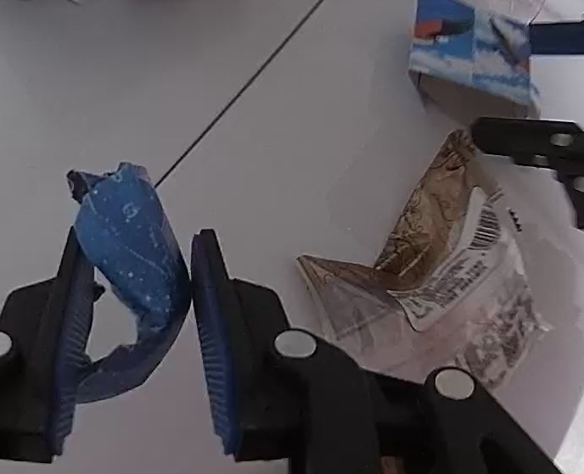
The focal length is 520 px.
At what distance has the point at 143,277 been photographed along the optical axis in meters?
0.11

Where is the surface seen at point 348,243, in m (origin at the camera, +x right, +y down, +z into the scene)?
(0.023, 0.003, 0.214)

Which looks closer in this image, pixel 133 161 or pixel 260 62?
pixel 133 161

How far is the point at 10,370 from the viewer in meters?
0.07

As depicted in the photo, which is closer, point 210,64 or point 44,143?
point 44,143

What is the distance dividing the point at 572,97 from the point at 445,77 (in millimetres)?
138

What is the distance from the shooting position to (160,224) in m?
0.11

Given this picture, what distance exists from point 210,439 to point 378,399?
114 mm

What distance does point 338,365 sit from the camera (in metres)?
0.08

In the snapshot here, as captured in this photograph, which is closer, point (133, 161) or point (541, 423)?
point (133, 161)

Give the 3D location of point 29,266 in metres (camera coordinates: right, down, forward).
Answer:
(-0.091, 0.013, 0.167)

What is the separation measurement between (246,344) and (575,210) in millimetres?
148

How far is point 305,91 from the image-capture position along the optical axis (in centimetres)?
22.1

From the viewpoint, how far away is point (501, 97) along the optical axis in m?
0.22

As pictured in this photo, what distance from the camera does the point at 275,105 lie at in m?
0.21

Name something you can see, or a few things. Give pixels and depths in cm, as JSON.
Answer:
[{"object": "crumpled blue wrapper", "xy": [126, 243], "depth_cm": 10.8}]

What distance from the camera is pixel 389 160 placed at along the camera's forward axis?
22.9 cm

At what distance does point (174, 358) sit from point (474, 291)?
108 mm
